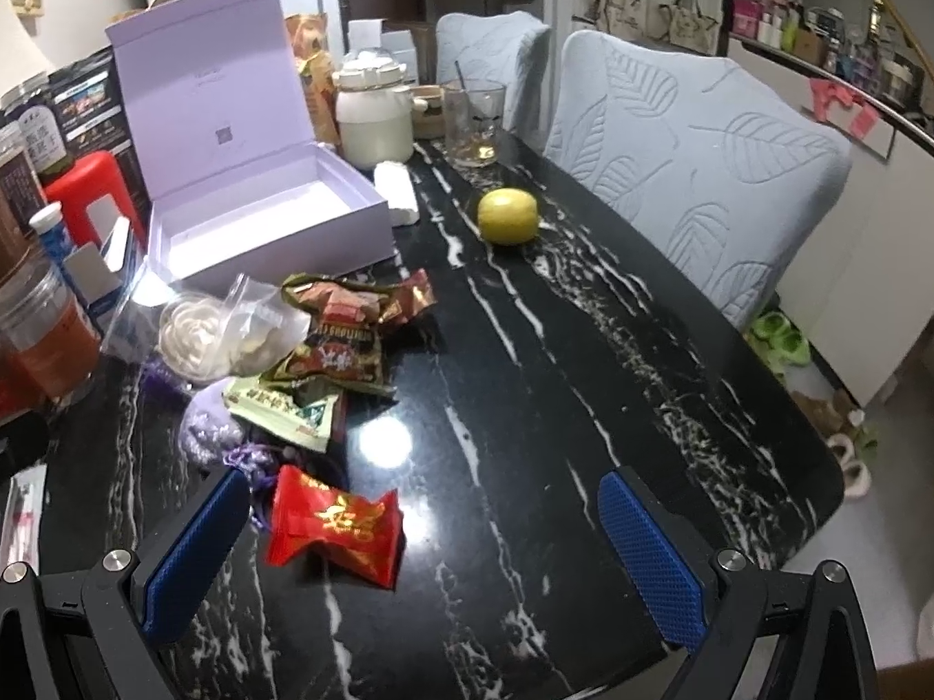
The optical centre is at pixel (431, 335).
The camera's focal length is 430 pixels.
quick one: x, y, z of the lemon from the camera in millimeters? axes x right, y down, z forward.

(73, -111, 358)

